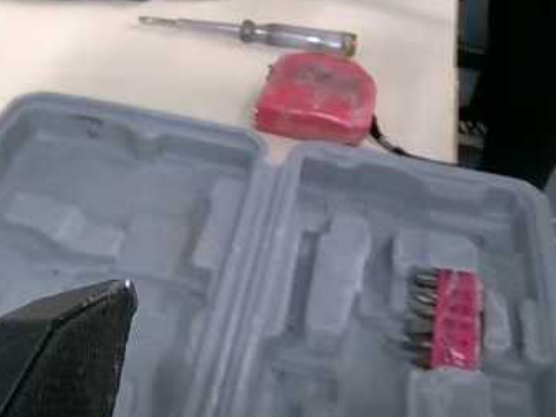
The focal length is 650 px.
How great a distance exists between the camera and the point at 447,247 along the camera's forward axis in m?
0.263

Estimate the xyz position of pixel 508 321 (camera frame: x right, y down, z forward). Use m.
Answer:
(0.089, 0.043, 0.244)

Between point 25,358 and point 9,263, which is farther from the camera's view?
point 9,263

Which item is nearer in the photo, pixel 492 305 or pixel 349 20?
pixel 492 305

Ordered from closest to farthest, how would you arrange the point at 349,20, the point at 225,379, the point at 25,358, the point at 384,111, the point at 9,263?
the point at 25,358 → the point at 225,379 → the point at 9,263 → the point at 384,111 → the point at 349,20

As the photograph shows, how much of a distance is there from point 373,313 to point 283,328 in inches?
1.50

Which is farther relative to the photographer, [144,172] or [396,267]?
[144,172]

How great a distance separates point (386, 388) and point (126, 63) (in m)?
0.234

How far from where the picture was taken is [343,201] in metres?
0.288

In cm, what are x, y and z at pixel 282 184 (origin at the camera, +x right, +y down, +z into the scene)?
(0.2, -1.0, 27.7)

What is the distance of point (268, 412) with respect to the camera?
0.211 m

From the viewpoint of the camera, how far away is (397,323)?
0.803ft

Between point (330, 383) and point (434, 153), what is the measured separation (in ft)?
0.521

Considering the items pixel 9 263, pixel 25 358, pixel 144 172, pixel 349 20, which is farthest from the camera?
pixel 349 20

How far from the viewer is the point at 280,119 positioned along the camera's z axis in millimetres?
330

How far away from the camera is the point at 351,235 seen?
265 mm

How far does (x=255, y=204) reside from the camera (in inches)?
10.53

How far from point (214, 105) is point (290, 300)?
144 millimetres

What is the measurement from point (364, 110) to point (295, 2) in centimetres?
13.8

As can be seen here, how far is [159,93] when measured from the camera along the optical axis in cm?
35.0

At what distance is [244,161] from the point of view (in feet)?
0.977

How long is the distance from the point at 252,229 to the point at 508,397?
11.5 centimetres

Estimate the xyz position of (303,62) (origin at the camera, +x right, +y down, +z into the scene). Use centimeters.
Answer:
(1.4, -8.0, 35.8)
